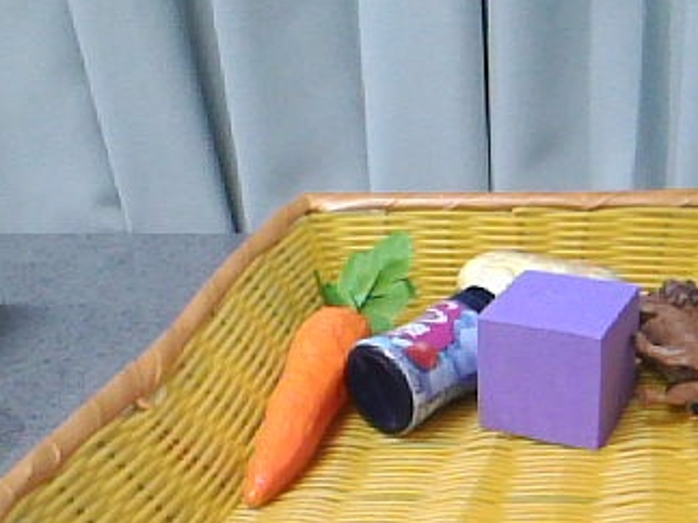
[request] A sideways reach starts at the small can seen at 420,357 and ends at the toy carrot seen at 301,398. Which image direction is that, right or left?
[reply] left
[request] If a cursor that belongs on the small can seen at 420,357 sat on the toy carrot seen at 301,398 instead, which way would it be off, right or left?
[reply] left
